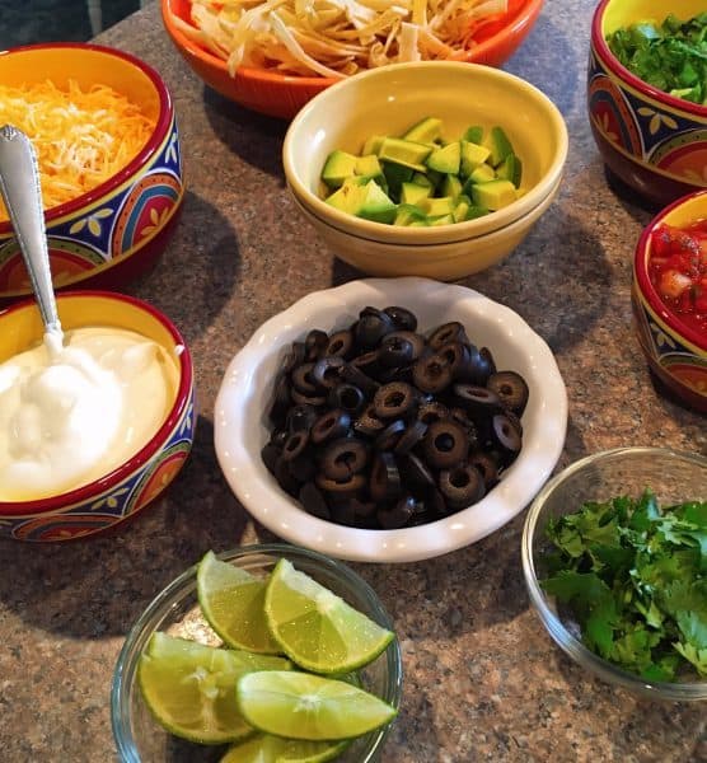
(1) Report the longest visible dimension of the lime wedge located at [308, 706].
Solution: 0.055 meters
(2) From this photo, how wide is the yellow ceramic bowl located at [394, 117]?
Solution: 0.136 meters
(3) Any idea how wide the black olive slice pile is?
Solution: 0.103 meters
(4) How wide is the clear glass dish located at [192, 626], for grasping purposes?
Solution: 0.106 meters
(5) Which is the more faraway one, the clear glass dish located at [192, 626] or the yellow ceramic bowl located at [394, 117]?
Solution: The yellow ceramic bowl
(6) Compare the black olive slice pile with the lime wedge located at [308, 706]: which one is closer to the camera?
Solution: The lime wedge
